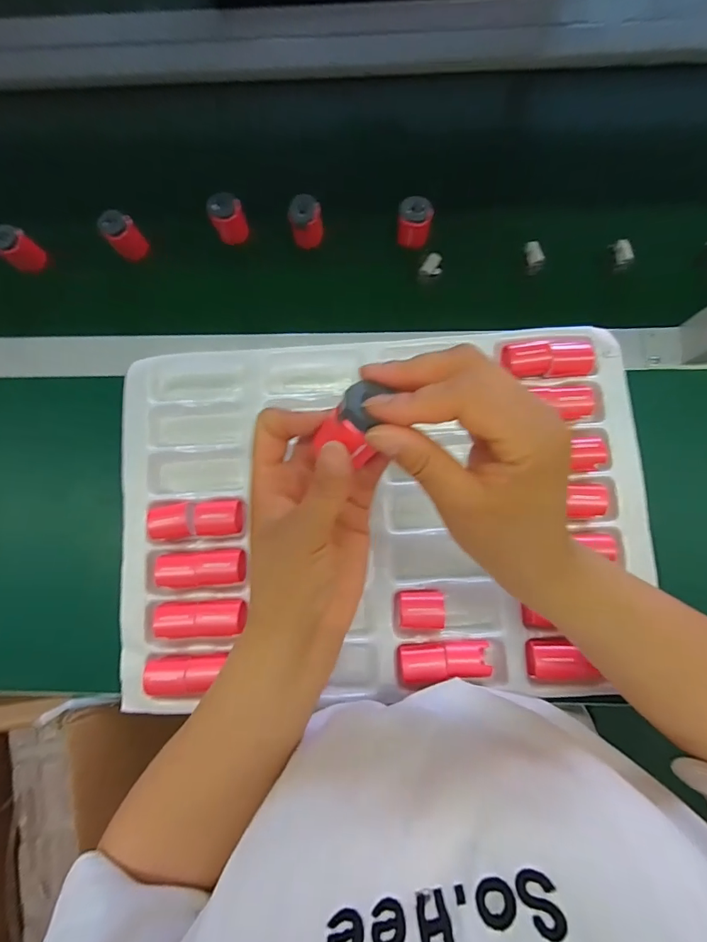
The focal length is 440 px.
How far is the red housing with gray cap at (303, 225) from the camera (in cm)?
44.1
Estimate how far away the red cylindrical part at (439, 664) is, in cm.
36.7
